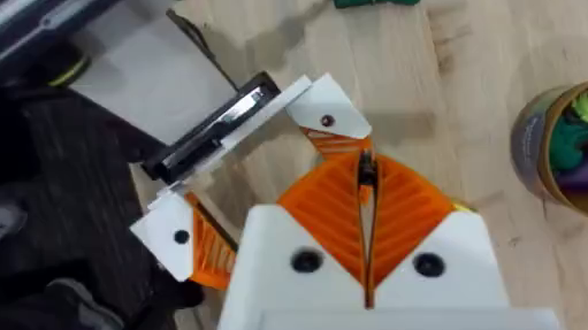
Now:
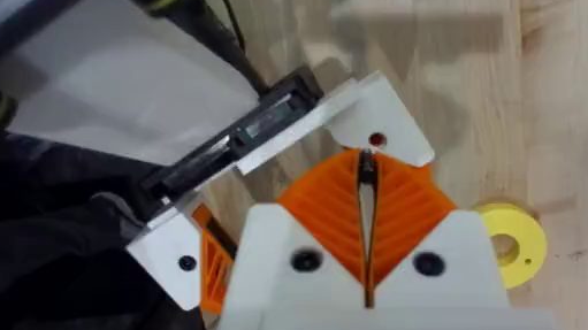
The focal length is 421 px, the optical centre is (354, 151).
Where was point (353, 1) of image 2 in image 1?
[302, 45]
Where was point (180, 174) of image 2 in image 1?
[176, 155]
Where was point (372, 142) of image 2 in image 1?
[323, 123]
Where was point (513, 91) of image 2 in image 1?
[438, 106]
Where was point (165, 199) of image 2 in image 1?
[163, 179]
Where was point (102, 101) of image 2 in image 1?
[132, 70]
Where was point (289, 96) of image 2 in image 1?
[258, 88]
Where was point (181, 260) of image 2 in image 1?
[176, 235]
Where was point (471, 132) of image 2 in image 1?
[409, 143]
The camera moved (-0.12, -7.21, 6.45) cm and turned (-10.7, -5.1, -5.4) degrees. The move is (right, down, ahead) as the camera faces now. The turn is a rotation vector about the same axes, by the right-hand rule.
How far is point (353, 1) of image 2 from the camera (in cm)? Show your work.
Match in image 1: (302, 45)
Lens distortion: small
Without the rotation = (302, 45) rotated by (10.7, 5.1, 5.4) degrees = (352, -46)
Parallax in y = -46 − 1 = -47 px
Pixels from centre = -46 − 151 = -197 px
Depth = (focal length × move down − pixels from centre × move ahead) / parallax = (421 × (-7.21) − (-197) × 6.45) / (-47) = (-3035.41 − (-1270.65)) / (-47) = -1764.76 / (-47) = 37.5 cm
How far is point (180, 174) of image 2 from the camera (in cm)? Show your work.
Match in image 1: (176, 155)
Lens distortion: small
Without the rotation = (176, 155) rotated by (10.7, 5.1, 5.4) degrees = (220, 62)
Parallax in y = 62 − 174 = -112 px
Pixels from centre = 62 − 151 = -89 px
Depth = (focal length × move down − pixels from centre × move ahead) / parallax = (421 × (-7.21) − (-89) × 6.45) / (-112) = (-3035.41 − (-574.05)) / (-112) = -2461.36 / (-112) = 22.0 cm
